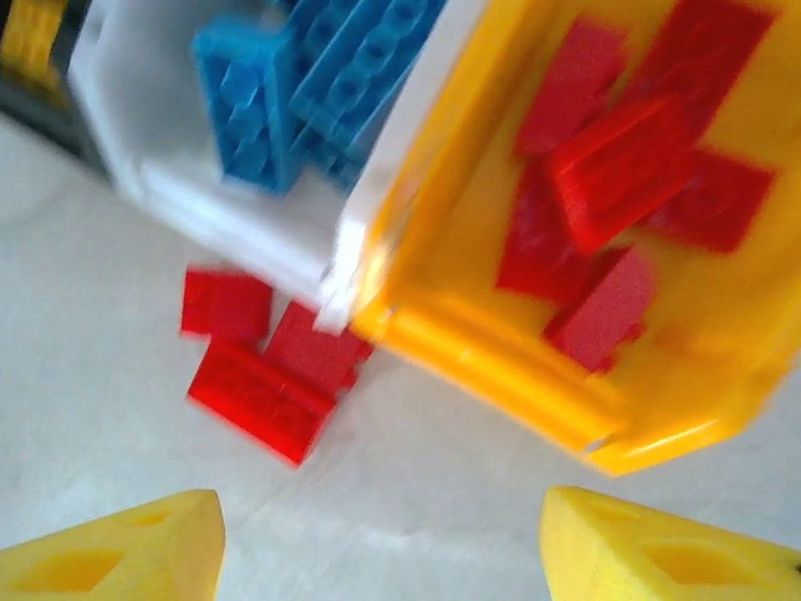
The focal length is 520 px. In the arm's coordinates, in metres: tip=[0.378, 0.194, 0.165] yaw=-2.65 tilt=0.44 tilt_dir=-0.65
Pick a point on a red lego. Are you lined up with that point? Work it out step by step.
Red lego: at (587, 331)
Going straight down, the gripper lands at: (442, 377)
Offset right in the picture ≈ 0.056 m
Offset up in the picture ≈ 0.024 m
Picture right, in the arm's axes = (cos(yaw), sin(yaw)) = (cos(-2.65), sin(-2.65)) = (-0.882, -0.472)
Picture up, in the arm's axes = (-sin(yaw), cos(yaw)) = (0.472, -0.882)
Move = offset right * picture right + offset up * picture up = 0.056 * (-0.882, -0.472) + 0.024 * (0.472, -0.882) = (-0.038, -0.048) m
Target = tip + move = (0.378, 0.194) + (-0.038, -0.048) = (0.340, 0.146) m
Distance to move = sqrt((-0.038)^2 + (-0.048)^2) = 0.061 m
Lined up (within 0.02 m)? 0.061 >= 0.02, so no
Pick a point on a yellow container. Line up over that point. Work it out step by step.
Yellow container: at (685, 389)
Going straight down, the gripper lands at: (442, 377)
Offset right in the picture ≈ 0.081 m
Offset up in the picture ≈ 0.008 m (measured in the arm's xy plane; from this camera angle, the point appears below the landing spot)
Picture right, in the arm's axes = (cos(yaw), sin(yaw)) = (cos(-2.65), sin(-2.65)) = (-0.882, -0.472)
Picture up, in the arm's axes = (-sin(yaw), cos(yaw)) = (0.472, -0.882)
Move = offset right * picture right + offset up * picture up = 0.081 * (-0.882, -0.472) + 0.008 * (0.472, -0.882) = (-0.068, -0.045) m
Target = tip + move = (0.378, 0.194) + (-0.068, -0.045) = (0.310, 0.149) m
Distance to move = sqrt((-0.068)^2 + (-0.045)^2) = 0.082 m
Lined up to begin with (within 0.02 m)? 0.082 >= 0.02, so no
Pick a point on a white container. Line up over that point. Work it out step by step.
White container: at (131, 72)
Going straight down, the gripper lands at: (442, 377)
Offset right in the picture ≈ -0.108 m
Offset up in the picture ≈ 0.122 m
Picture right, in the arm's axes = (cos(yaw), sin(yaw)) = (cos(-2.65), sin(-2.65)) = (-0.882, -0.472)
Picture up, in the arm's axes = (-sin(yaw), cos(yaw)) = (0.472, -0.882)
Move = offset right * picture right + offset up * picture up = -0.108 * (-0.882, -0.472) + 0.122 * (0.472, -0.882) = (0.153, -0.057) m
Target = tip + move = (0.378, 0.194) + (0.153, -0.057) = (0.531, 0.137) m
Distance to move = sqrt(0.153^2 + (-0.057)^2) = 0.163 m
Lined up to begin with (within 0.02 m)? 0.163 >= 0.02, so no
